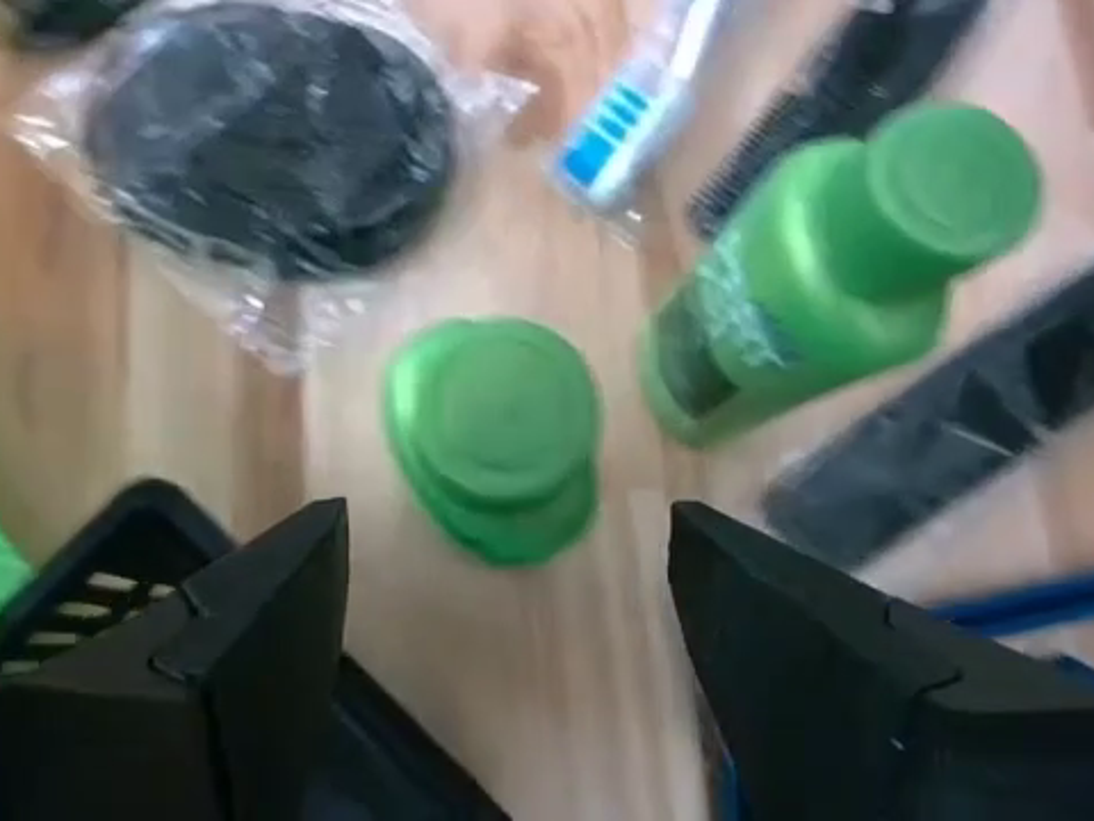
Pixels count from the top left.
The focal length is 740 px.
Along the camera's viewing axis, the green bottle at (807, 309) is 11 cm out.
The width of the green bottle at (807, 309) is 4 cm.
